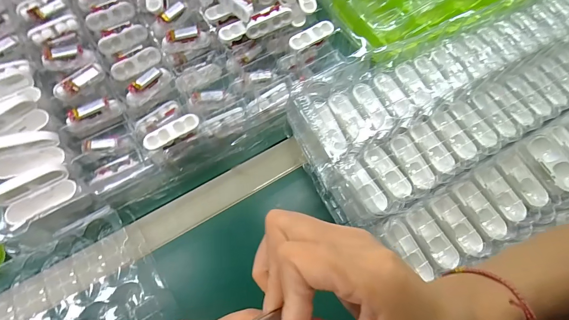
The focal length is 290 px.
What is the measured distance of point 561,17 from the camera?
40.9 centimetres

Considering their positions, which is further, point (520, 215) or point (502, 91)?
point (502, 91)

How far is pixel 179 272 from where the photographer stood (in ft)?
1.08

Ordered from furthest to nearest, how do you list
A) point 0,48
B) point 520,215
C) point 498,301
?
1. point 0,48
2. point 520,215
3. point 498,301

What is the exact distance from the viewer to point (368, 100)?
1.132 ft

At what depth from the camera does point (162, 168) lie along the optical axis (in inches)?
13.98

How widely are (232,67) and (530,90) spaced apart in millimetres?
378

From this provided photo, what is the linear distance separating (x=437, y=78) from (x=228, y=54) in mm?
273

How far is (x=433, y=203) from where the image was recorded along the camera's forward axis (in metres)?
0.30

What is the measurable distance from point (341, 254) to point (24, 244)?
371 millimetres

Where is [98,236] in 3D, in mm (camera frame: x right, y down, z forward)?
(-209, 86, 330)

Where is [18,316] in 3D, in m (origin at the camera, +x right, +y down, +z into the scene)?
(-0.271, 0.159, 0.299)

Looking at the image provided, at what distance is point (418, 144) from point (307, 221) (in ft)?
0.73

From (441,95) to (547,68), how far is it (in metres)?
0.16

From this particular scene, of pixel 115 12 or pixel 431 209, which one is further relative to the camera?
pixel 115 12

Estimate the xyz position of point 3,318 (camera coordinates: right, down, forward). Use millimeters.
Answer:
(-286, 161, 298)

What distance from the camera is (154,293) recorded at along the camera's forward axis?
316mm

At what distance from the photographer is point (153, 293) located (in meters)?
0.32

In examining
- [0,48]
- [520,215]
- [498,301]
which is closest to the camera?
[498,301]

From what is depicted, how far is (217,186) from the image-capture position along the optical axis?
358mm

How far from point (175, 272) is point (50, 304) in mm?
127

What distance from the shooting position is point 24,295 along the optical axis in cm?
30.9

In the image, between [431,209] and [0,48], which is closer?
[431,209]
